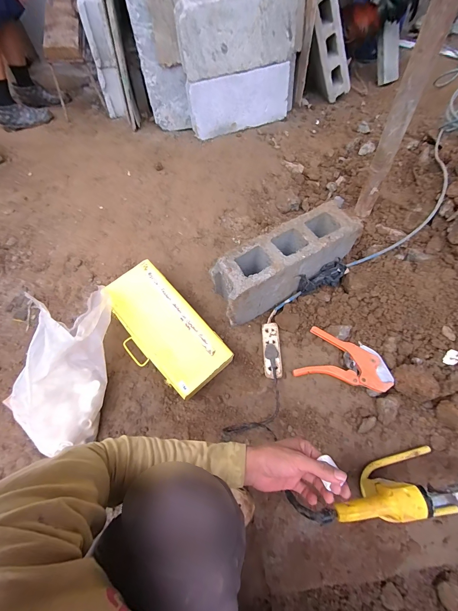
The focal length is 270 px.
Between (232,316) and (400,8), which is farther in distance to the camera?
(400,8)

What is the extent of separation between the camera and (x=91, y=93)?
1458 mm

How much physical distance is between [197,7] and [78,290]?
0.93m

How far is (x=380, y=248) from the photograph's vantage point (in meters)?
0.77

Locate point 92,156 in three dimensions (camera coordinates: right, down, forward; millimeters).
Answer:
(-569, -617, 1139)

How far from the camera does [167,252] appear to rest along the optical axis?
34.78 inches

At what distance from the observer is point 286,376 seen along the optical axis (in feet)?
2.28

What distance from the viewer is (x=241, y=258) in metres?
0.67

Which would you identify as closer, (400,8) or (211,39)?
(211,39)

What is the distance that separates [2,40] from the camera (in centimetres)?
115.9

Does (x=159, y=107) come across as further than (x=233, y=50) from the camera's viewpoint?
Yes

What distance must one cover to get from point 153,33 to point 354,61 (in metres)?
1.07

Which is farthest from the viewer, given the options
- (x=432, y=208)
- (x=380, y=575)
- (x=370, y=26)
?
(x=370, y=26)

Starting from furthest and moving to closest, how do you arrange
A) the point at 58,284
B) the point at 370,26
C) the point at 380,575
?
the point at 370,26, the point at 58,284, the point at 380,575

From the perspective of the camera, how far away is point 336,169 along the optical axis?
3.313 ft

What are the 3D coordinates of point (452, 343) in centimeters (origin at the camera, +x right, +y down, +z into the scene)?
(52.2, 8.8, 64.0)

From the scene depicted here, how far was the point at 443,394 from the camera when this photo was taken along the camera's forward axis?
622 millimetres

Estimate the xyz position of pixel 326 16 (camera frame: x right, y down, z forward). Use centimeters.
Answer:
(36.5, -108.1, 102.6)

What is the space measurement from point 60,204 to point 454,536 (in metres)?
1.43

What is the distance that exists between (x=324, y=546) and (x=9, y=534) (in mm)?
617

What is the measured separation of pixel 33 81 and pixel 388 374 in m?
1.94

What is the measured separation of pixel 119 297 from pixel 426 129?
129.9 cm

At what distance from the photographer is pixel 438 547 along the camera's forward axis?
544 millimetres
